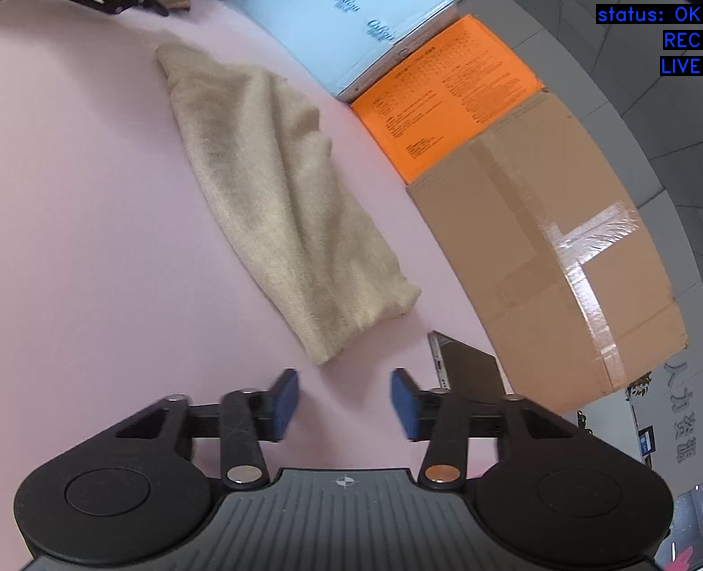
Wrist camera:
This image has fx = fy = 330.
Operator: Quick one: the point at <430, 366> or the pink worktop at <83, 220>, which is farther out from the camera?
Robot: The point at <430, 366>.
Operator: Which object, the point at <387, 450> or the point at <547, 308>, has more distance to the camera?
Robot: The point at <547, 308>.
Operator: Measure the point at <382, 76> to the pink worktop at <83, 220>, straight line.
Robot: About 553 millimetres.
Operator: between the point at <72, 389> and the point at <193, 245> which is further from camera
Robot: The point at <193, 245>.
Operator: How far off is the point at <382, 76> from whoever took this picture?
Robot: About 514 millimetres.
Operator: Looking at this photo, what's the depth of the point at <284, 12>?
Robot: About 467 millimetres.
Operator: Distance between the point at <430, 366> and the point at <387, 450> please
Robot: About 109 millimetres.
